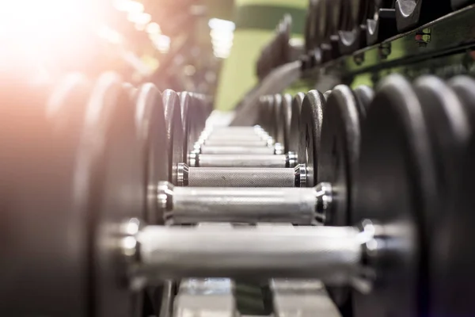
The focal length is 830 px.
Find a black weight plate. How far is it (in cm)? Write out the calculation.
Position in the image: (340, 162)
Edge pixels: (340, 85), (340, 308)
Span in the image = 308 - 85 = 223 px
Real span ~ 17.9 cm
Depth = focal length * real span / span in the image = 830 * 17.9 / 223 = 66.6 cm
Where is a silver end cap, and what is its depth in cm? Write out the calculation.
Position in the image: (323, 201)
Edge pixels: (321, 223), (325, 182)
Span in the image = sqrt((325 - 321)**2 + (223 - 182)**2) = 41 px
Real span ~ 3.4 cm
Depth = focal length * real span / span in the image = 830 * 3.4 / 41 = 68.8 cm
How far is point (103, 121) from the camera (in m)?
0.531
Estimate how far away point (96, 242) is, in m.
0.517
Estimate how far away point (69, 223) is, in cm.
51.1
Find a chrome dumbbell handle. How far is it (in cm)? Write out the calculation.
Position in the image: (249, 253)
Edge pixels: (123, 253), (380, 243)
Span in the image = sqrt((380 - 123)**2 + (253 - 243)**2) = 257 px
Real span ~ 17.6 cm
Depth = focal length * real span / span in the image = 830 * 17.6 / 257 = 56.8 cm
